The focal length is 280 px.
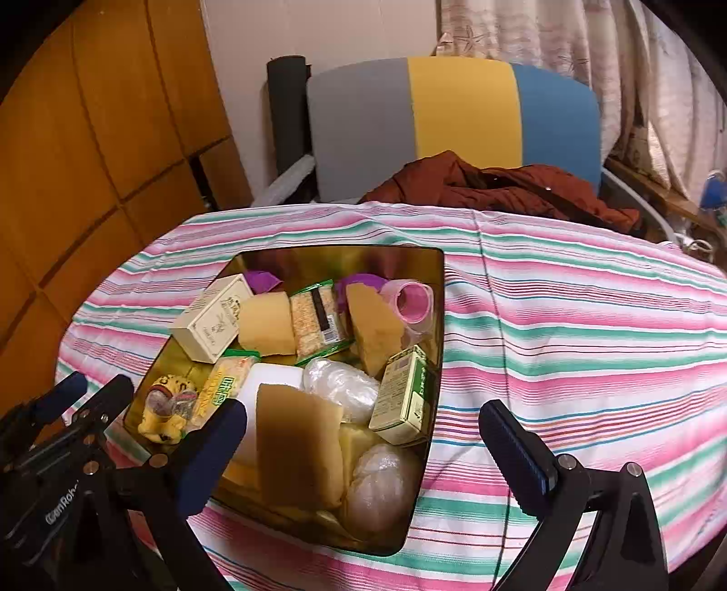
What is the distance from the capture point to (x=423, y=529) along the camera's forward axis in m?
0.150

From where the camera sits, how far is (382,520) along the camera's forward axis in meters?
0.128

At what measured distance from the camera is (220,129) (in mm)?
962

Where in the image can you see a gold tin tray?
(435,291)

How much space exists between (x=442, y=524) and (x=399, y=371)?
120 millimetres

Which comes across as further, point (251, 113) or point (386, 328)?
point (251, 113)

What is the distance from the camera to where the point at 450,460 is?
7.15 inches

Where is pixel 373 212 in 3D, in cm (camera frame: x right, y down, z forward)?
(2.1, -18.2, 45.5)

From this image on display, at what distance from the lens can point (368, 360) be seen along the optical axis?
0.223 meters

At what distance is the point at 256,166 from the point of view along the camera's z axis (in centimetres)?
120.8

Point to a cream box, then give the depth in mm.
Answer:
(214,318), 259 mm

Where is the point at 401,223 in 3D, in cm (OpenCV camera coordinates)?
(6.3, -14.9, 41.8)

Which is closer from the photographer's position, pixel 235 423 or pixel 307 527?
pixel 235 423

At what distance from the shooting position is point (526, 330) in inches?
10.06

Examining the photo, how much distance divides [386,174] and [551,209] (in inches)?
23.31

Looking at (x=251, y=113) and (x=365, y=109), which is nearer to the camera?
(x=365, y=109)

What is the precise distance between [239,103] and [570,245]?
4.677ft

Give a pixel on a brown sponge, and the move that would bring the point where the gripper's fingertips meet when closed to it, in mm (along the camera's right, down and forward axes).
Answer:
(298,450), offset (-37, 39, 15)

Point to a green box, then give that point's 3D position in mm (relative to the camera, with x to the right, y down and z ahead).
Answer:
(404, 396), at (27, 50, 174)

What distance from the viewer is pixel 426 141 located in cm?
78.1

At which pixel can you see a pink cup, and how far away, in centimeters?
[410,303], 22.0 centimeters

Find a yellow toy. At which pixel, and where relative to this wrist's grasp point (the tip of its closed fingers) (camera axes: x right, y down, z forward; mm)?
(166,407), offset (-179, 44, 71)

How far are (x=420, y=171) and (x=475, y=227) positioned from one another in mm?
243
